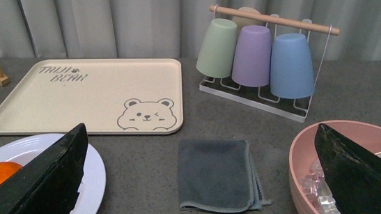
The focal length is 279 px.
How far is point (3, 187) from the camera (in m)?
0.068
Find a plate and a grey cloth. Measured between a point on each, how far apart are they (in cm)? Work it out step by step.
Plate: at (92, 176), depth ≈ 40.3 cm
Grey cloth: at (218, 174), depth ≈ 43.0 cm
Offset across the image ≈ 18.8 cm
Depth offset = 43.0 − 40.3 = 2.7 cm
Distance = √(offset across the image² + depth offset²) = √(18.8² + 2.7²) = 19.0 cm
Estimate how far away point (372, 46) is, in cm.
76.4
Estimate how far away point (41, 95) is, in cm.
63.4
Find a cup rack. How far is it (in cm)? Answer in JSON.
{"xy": [254, 100], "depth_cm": 59.6}
